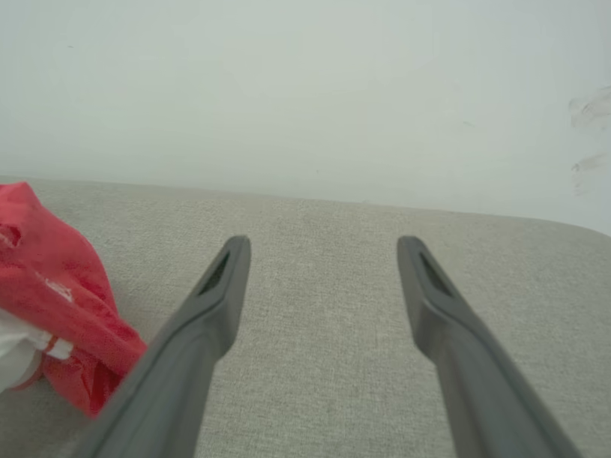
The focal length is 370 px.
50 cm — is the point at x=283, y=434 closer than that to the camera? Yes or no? yes
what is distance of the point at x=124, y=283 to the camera 32.1 cm
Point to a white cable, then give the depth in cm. not in view
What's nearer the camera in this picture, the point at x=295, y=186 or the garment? the garment
